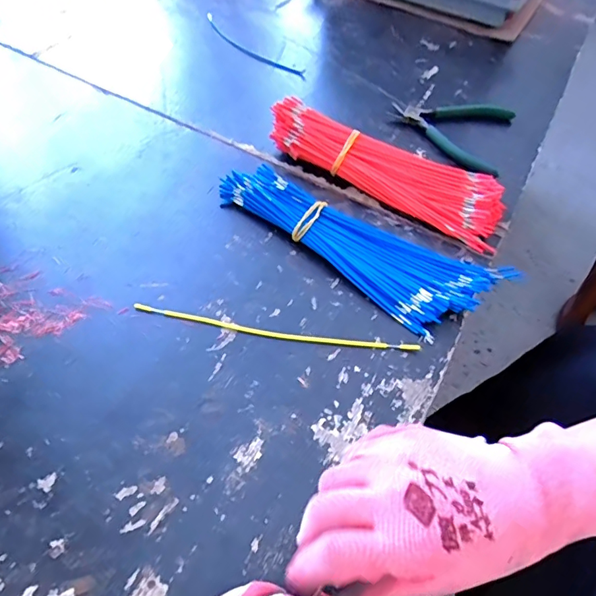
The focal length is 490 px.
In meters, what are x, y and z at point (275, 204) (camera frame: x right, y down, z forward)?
(-0.020, -0.087, 0.452)

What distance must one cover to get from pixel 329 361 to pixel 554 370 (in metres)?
0.260

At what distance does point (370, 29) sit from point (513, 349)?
70.3 centimetres

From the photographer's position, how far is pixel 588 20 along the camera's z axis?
0.787 meters

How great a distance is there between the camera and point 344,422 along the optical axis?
13.65 inches

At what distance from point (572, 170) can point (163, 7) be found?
1.271 m

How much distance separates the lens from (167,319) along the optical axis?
1.286 ft

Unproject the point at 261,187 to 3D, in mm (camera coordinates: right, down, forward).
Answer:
(-35, -105, 461)

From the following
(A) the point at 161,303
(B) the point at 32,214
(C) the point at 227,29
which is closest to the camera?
(A) the point at 161,303

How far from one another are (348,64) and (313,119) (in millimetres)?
213

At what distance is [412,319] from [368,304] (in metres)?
0.039

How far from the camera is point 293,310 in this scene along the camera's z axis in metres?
0.405

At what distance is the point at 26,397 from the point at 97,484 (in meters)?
0.087

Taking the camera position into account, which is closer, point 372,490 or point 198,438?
point 372,490

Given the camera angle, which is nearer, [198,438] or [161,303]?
[198,438]

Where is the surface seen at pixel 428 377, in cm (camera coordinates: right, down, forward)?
(10.0, 6.1, 37.3)

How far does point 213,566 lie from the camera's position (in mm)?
287

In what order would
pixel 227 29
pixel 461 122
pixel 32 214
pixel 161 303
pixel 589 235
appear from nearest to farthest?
pixel 161 303 < pixel 32 214 < pixel 461 122 < pixel 227 29 < pixel 589 235

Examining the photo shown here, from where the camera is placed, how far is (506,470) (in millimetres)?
244

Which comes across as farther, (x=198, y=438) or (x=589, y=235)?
(x=589, y=235)

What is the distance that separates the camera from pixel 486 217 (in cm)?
45.7

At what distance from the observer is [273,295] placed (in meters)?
0.413

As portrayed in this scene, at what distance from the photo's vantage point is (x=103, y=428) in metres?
0.334
